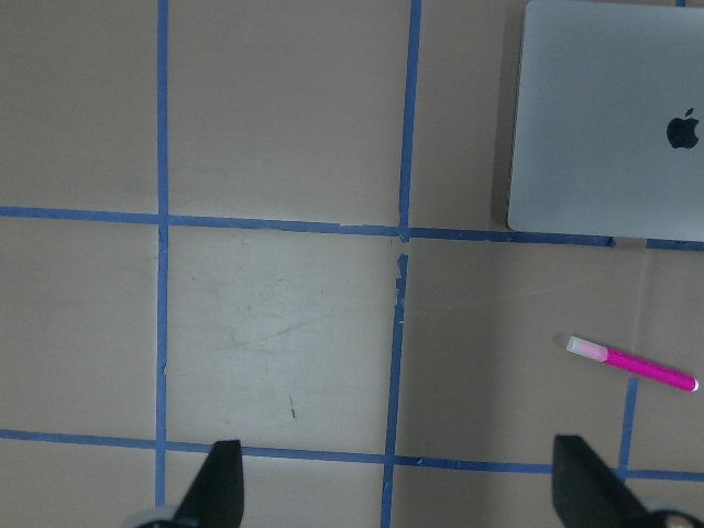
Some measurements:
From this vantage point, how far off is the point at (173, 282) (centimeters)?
I'd estimate 51.8 centimeters.
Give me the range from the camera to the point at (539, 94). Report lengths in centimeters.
About 47.5 centimeters from the camera.
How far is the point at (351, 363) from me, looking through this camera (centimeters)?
Estimated at 52.3 centimeters.
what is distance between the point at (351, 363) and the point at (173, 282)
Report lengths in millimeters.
Best guess: 199 millimeters.
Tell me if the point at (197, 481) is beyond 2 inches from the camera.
yes
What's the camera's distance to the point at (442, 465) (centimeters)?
Depth: 53.3 centimeters.
